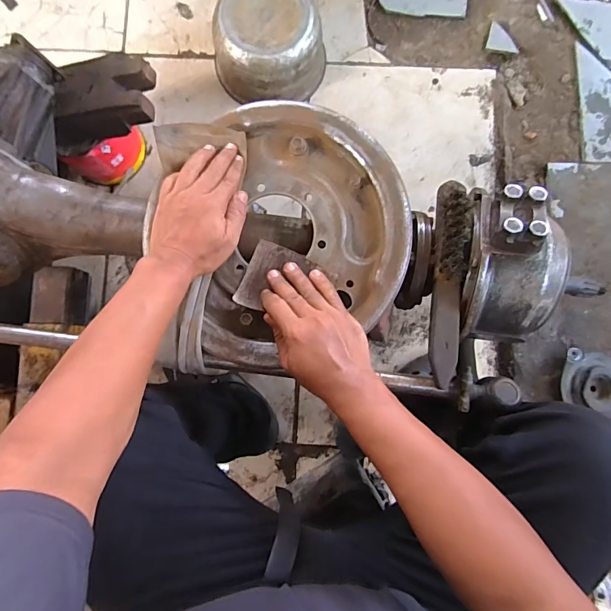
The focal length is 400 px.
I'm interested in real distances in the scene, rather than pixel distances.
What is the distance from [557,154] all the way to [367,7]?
0.51 metres

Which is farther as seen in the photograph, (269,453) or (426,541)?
(269,453)

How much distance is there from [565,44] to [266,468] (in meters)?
1.07

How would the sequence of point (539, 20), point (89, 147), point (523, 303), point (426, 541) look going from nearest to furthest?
point (426, 541) → point (523, 303) → point (89, 147) → point (539, 20)

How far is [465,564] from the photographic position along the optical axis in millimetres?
303

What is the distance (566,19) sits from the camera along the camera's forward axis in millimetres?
861

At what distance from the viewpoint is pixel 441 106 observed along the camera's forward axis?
2.783ft

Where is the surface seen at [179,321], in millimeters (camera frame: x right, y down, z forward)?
(-142, 18, 454)

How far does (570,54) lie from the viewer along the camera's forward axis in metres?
0.84

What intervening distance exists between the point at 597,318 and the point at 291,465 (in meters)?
0.67

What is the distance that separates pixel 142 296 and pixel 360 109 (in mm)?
690

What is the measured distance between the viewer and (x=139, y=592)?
1.177 feet

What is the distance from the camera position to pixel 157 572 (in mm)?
368

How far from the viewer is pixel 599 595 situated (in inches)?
27.29

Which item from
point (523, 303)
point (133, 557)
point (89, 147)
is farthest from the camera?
point (89, 147)

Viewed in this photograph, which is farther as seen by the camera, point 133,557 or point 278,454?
point 278,454

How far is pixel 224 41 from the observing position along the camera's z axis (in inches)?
29.33

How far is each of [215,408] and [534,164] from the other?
2.604 feet

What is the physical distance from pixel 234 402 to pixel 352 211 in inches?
14.27

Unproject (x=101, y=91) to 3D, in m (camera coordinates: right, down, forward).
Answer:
(-0.324, -0.340, 0.639)

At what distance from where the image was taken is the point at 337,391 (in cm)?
38.6

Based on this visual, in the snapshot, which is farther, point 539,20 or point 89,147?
point 539,20

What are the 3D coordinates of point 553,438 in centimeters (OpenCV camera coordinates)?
(22.9, 12.3, 37.3)
